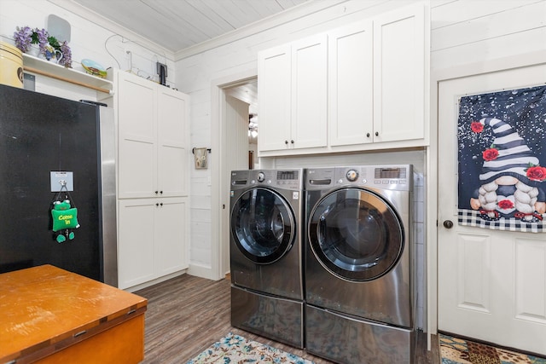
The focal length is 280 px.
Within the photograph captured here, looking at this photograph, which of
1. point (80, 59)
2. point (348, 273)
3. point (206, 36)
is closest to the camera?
point (348, 273)

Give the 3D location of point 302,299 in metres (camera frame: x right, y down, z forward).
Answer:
(0.20, 0.80, 1.90)

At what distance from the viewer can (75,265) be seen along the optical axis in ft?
6.06

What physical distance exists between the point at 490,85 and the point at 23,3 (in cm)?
373

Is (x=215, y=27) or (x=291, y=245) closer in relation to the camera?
(x=291, y=245)

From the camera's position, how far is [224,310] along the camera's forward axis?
2500 mm

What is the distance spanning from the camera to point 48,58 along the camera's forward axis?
228cm

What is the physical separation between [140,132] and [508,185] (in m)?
3.17

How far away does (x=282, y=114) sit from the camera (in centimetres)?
233

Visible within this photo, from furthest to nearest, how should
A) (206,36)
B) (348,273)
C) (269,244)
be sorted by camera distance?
1. (206,36)
2. (269,244)
3. (348,273)

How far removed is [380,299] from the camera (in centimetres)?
162

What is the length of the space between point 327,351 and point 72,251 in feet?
5.86

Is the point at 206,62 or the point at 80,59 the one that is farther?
the point at 206,62

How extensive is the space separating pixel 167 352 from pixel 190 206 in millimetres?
1835

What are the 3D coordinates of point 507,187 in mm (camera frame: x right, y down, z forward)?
(1593, 41, 1888)

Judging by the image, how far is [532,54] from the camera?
5.97ft

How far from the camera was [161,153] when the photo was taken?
3098 millimetres

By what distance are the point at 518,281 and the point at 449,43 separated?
1.76 meters

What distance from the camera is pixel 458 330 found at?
81.7 inches

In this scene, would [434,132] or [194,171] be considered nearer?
[434,132]

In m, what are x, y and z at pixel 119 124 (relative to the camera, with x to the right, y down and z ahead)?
(-1.48, -0.55, 2.66)

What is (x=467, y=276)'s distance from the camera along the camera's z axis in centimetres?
204

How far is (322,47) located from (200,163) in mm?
1923
